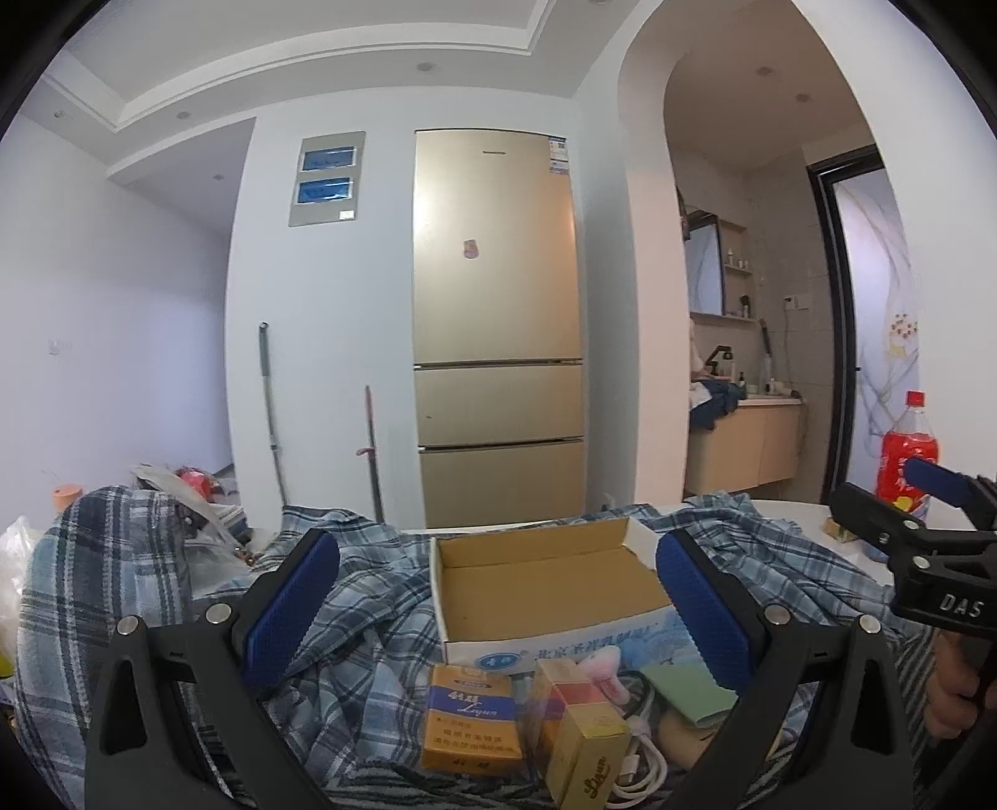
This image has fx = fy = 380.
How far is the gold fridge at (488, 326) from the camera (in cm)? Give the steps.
Actual size ≈ 50.2 cm
Opposite edges: (414, 330), (578, 322)
Apparent size = √((578 - 414)² + (330 - 322)²) = 164 px
Distance from the camera = focal length · actual size / apparent size = 380 · 50.2 / 164 = 116.3 cm
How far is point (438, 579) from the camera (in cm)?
32.7
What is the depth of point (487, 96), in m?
1.441
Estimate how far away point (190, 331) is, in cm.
245.6
